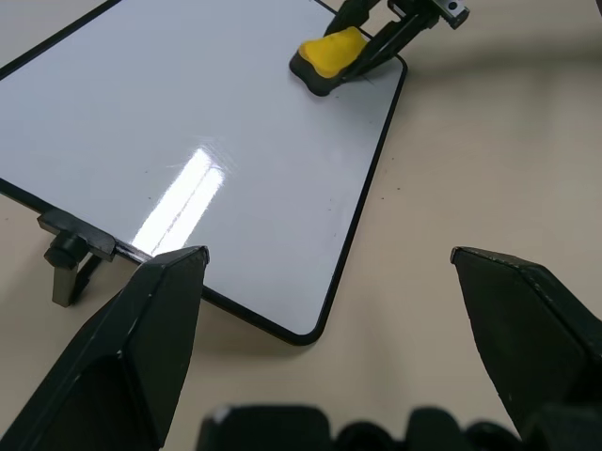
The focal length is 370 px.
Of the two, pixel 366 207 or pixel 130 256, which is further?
pixel 366 207

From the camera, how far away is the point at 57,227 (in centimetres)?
13.8

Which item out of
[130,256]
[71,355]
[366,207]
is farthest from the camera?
[366,207]

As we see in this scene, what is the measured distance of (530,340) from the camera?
70 millimetres

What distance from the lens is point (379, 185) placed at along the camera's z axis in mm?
233

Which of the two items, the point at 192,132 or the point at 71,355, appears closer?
the point at 71,355

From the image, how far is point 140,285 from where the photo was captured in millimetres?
71

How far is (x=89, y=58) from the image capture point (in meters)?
0.172

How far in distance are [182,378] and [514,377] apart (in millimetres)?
70

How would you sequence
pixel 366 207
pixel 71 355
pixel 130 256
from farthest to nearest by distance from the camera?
1. pixel 366 207
2. pixel 130 256
3. pixel 71 355

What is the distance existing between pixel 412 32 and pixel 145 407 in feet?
0.885

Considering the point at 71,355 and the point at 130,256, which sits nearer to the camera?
the point at 71,355

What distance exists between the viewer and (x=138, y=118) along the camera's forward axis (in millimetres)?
171

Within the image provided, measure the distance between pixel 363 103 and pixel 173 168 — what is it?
5.59 inches

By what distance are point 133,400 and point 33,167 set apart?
0.126 metres

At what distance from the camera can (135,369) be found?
60 millimetres

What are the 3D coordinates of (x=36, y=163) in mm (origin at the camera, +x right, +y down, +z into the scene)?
(-106, -25, 146)

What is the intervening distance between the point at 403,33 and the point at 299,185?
0.464 feet

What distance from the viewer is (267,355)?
0.577 ft

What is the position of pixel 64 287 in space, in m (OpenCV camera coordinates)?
(-0.110, 0.028, 0.170)

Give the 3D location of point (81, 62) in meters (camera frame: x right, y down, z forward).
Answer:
(-0.102, -0.076, 0.169)

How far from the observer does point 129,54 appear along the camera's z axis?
183 mm

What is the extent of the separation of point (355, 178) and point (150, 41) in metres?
0.131
